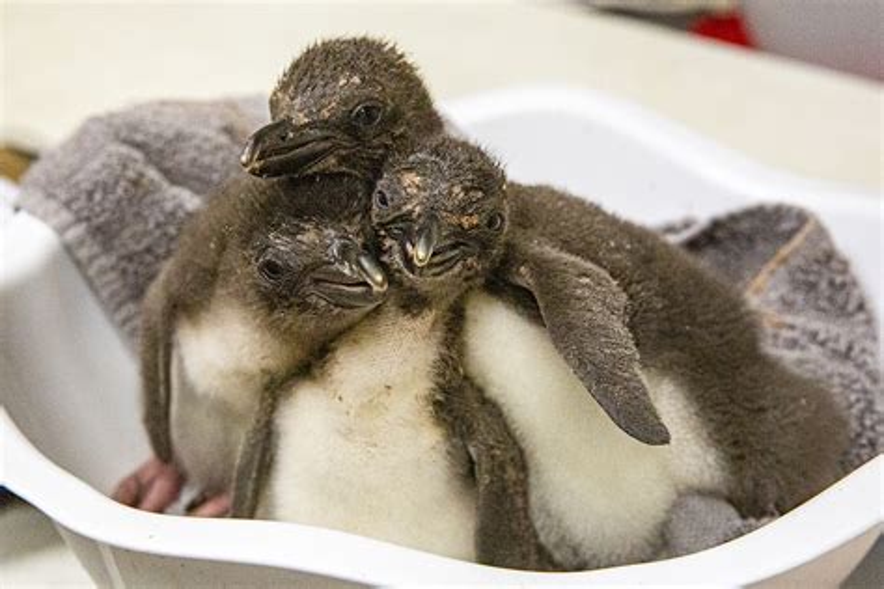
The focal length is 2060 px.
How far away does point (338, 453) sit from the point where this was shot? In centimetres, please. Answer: 108.6 cm
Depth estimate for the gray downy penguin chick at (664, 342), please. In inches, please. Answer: 43.0 in
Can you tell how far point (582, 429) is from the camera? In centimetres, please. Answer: 107.1 cm
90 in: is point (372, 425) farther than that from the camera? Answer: No
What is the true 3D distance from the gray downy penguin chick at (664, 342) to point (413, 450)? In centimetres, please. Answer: 14.6 cm
